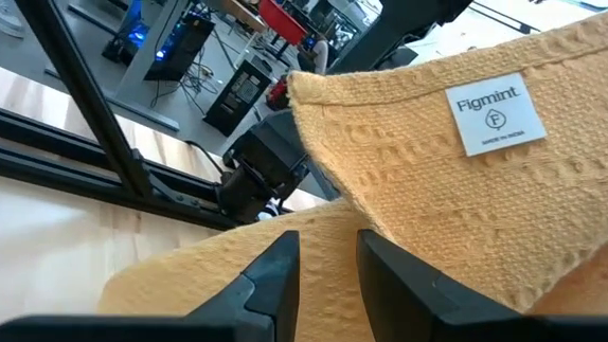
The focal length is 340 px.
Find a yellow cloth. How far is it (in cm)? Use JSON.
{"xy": [505, 215], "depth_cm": 12.6}
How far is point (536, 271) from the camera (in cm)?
12.0
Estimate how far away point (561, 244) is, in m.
0.121
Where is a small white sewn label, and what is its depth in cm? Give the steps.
Position in the image: (498, 121)
Endpoints: (457, 123), (532, 104)
Apparent size = sqrt((532 - 457)**2 + (123 - 104)**2) = 77 px
Physical size ~ 3.0 cm
Depth = focal length * physical size / apparent size = 340 * 3.0 / 77 = 13.2 cm
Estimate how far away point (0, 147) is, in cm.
30.2
